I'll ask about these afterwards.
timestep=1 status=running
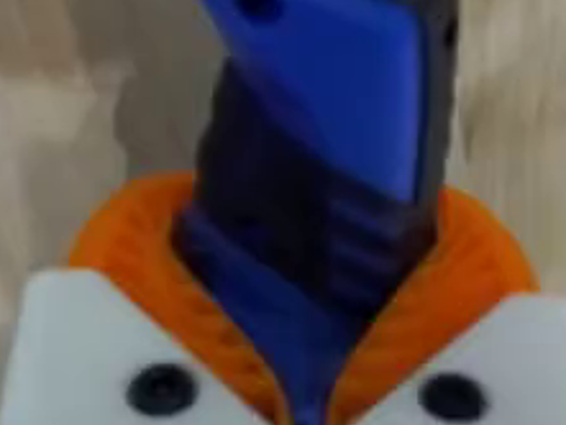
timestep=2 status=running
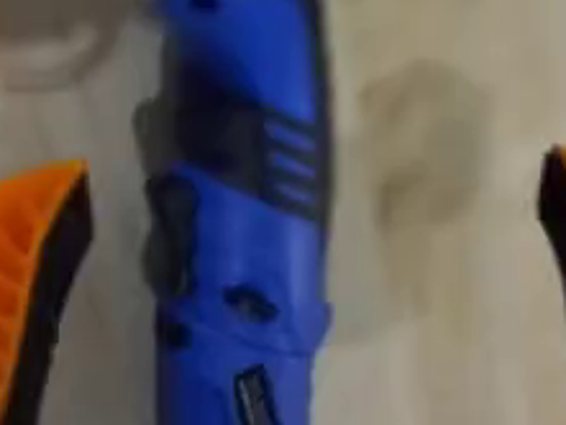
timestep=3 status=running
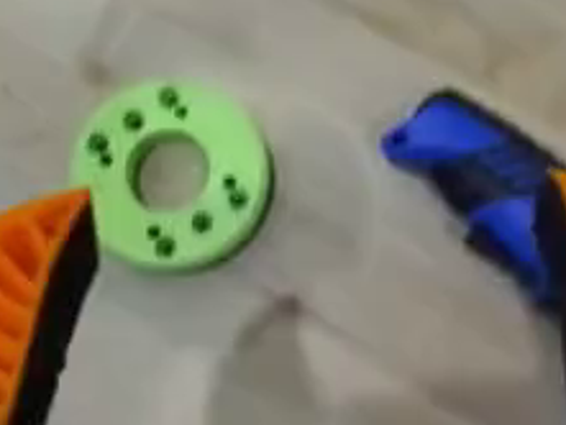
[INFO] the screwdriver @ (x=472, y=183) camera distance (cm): 39.8
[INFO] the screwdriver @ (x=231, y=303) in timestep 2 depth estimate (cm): 25.7
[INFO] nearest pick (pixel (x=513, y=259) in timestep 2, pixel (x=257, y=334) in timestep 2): pixel (x=257, y=334) in timestep 2
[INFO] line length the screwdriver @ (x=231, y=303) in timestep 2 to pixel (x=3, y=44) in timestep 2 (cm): 9.2
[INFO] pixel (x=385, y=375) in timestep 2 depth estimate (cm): 34.3
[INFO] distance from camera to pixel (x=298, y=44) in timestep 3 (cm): 44.8
